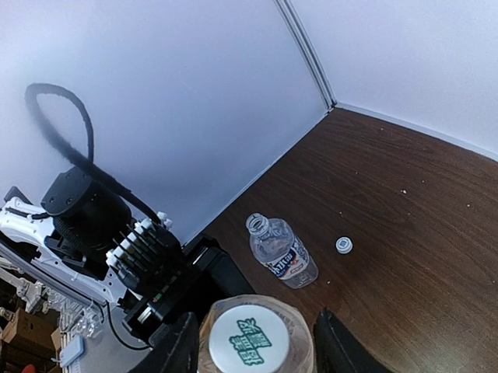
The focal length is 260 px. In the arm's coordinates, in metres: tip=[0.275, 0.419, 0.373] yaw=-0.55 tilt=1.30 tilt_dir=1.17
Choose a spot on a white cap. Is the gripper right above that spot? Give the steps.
White cap: pixel (250, 341)
Spot straight below the gripper: (257, 326)
Offset right in the picture ≈ 0.000 m
Offset up in the picture ≈ -0.008 m
Picture right, in the arm's axes = (cos(yaw), sin(yaw)) = (cos(-0.55), sin(-0.55)) = (0.853, -0.523)
Picture up, in the arm's axes = (-sin(yaw), cos(yaw)) = (0.523, 0.853)
Move = offset right × picture right + offset up × picture up = 0.000 × (0.853, -0.523) + (-0.008) × (0.523, 0.853) = (-0.004, -0.007) m
Goal = tip + move = (0.275, 0.419) + (-0.004, -0.007) = (0.271, 0.412) m
Length of the move = √((-0.004)² + (-0.007)²) = 0.008 m
Lined up (within 0.02 m)? 0.008 < 0.02, so yes
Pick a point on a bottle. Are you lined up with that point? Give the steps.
Bottle: pixel (277, 248)
Spot straight below the gripper: (257, 326)
Offset right in the picture ≈ -0.072 m, ignoring height (the point only appears right of the landing spot because of the viewpoint)
Offset up in the picture ≈ 0.187 m
Picture right, in the arm's axes = (cos(yaw), sin(yaw)) = (cos(-0.55), sin(-0.55)) = (0.853, -0.523)
Picture up, in the arm's axes = (-sin(yaw), cos(yaw)) = (0.523, 0.853)
Move = offset right × picture right + offset up × picture up = -0.072 × (0.853, -0.523) + 0.187 × (0.523, 0.853) = (0.036, 0.197) m
Goal = tip + move = (0.275, 0.419) + (0.036, 0.197) = (0.311, 0.616) m
Length of the move = √(0.036² + 0.197²) = 0.200 m
Lined up (within 0.02 m)? 0.200 ≥ 0.02, so no
